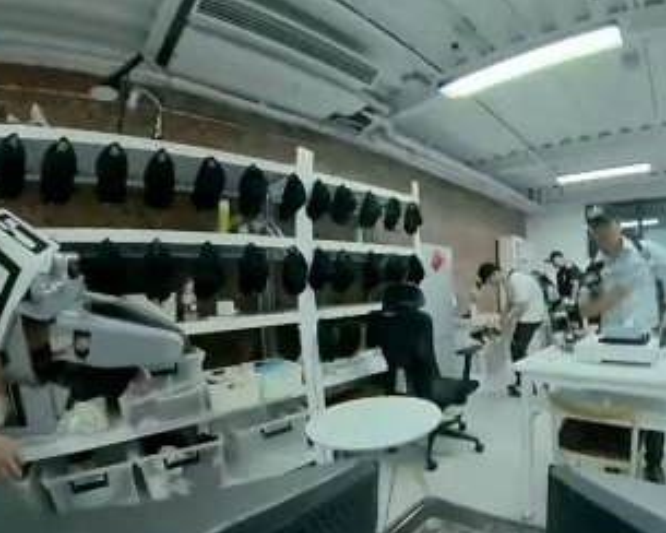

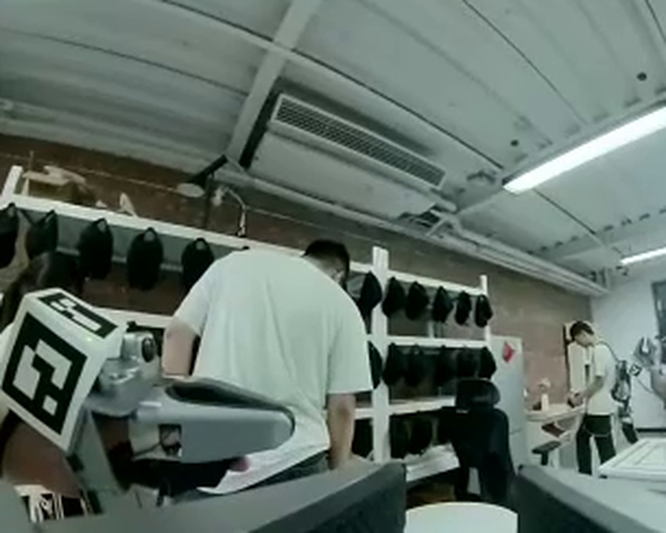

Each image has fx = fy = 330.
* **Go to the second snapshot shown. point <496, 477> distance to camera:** 1.4 metres.
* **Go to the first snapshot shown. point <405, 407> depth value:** 1.2 metres.
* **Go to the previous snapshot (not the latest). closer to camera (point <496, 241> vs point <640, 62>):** Point <640, 62>.
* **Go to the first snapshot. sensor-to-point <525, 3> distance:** 1.5 metres.
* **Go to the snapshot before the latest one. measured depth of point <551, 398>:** 1.0 metres.
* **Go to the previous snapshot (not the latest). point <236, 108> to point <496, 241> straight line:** 3.7 metres.
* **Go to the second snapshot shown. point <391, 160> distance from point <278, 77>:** 0.9 metres.
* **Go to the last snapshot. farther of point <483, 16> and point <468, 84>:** Point <468, 84>.
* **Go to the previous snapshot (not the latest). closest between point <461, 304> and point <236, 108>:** Point <236, 108>.
